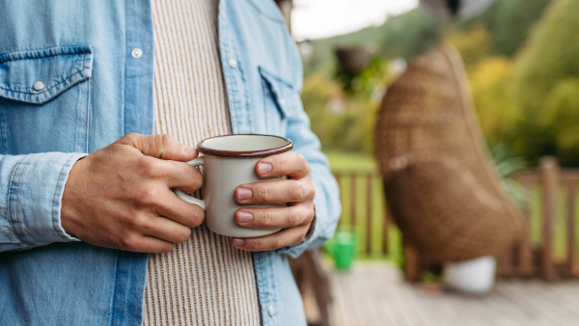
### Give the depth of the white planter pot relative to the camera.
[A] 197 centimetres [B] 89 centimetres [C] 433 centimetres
[A] 197 centimetres

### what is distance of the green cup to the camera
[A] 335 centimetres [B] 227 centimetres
[B] 227 centimetres

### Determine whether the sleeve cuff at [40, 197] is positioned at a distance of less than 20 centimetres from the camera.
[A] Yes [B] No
[B] No

